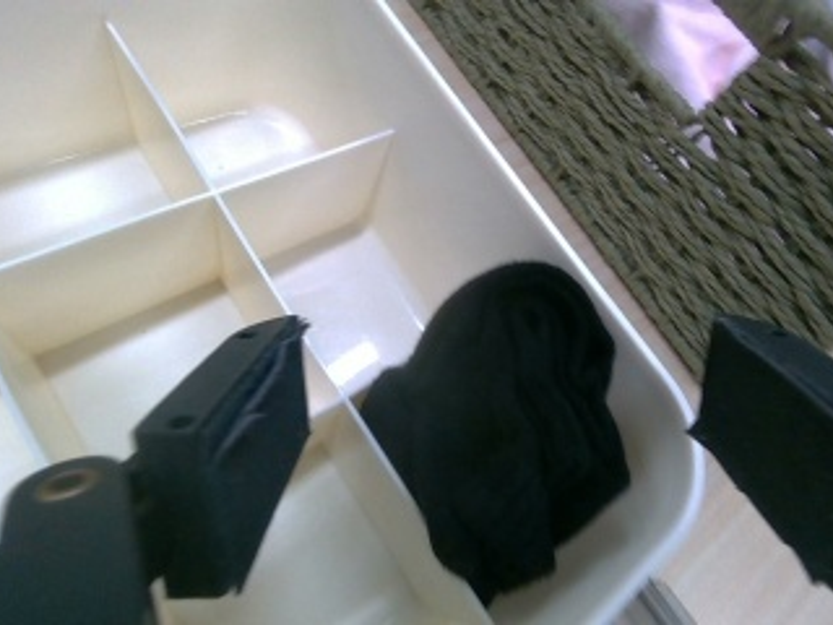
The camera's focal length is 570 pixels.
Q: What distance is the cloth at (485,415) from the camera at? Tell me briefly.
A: The depth at the cloth at (485,415) is 0.125 m.
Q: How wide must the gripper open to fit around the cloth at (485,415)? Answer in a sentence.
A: To grasp the cloth at (485,415), the gripper must open about 0.056 m.
